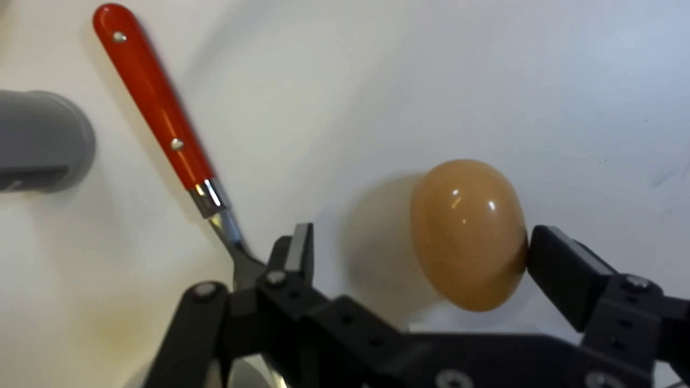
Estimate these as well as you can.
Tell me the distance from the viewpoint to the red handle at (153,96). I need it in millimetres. I'd estimate 174mm.
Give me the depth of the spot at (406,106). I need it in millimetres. The depth is 181mm.
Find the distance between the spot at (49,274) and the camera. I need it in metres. That's 0.194m.
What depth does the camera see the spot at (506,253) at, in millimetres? 150mm from the camera.
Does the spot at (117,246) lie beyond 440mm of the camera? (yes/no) no
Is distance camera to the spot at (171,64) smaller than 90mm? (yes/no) no
